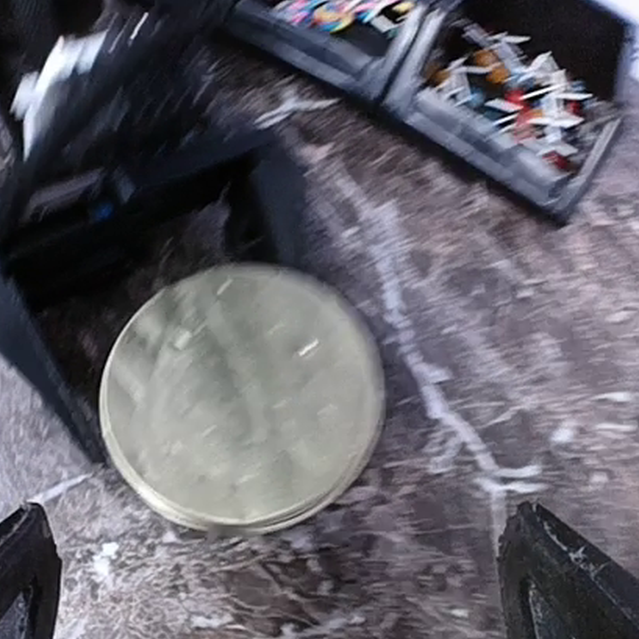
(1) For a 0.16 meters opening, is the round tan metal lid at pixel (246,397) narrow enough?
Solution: yep
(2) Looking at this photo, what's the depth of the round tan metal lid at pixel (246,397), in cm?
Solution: roughly 15.2 centimeters
